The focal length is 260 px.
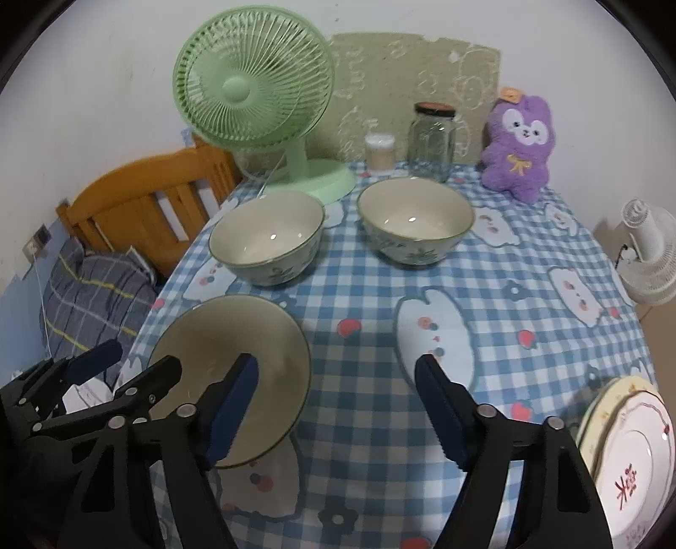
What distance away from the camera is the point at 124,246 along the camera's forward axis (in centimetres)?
71.2

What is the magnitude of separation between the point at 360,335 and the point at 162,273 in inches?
34.74

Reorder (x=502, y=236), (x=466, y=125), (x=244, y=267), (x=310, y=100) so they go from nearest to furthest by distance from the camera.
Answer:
1. (x=244, y=267)
2. (x=310, y=100)
3. (x=502, y=236)
4. (x=466, y=125)

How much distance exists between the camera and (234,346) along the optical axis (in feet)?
0.632

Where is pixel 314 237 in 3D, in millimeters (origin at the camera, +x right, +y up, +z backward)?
(-19, 48, -233)

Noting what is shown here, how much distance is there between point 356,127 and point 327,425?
494 millimetres

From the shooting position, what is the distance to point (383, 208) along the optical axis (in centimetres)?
28.9

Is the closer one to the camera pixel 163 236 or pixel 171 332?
pixel 171 332

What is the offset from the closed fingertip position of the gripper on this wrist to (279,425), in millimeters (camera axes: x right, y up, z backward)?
(-34, -43, -7)

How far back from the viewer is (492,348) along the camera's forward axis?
0.210m

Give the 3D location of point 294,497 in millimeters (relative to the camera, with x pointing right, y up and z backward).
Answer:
(-31, -157, -149)

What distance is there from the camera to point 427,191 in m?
0.287

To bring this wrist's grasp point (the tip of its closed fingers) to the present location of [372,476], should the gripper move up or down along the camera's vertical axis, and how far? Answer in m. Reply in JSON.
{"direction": "down", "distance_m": 0.101}

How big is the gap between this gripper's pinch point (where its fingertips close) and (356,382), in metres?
0.091

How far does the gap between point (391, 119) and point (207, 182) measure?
44.1cm

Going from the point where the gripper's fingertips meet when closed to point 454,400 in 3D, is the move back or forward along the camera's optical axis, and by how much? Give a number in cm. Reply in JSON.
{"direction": "back", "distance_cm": 5.1}

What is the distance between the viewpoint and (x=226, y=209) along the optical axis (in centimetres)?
42.4

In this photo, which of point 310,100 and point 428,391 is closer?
point 428,391

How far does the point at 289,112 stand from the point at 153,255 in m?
0.770

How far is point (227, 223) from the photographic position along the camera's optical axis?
0.906 feet

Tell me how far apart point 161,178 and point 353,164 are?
485 mm

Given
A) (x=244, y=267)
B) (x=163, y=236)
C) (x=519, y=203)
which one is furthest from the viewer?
(x=163, y=236)

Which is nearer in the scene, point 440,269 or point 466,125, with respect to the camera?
point 440,269

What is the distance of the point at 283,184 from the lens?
417mm

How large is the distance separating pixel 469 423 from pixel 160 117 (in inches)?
28.36

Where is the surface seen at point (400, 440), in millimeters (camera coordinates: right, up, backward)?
(50, -116, -172)

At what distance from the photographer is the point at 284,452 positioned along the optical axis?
0.174 metres
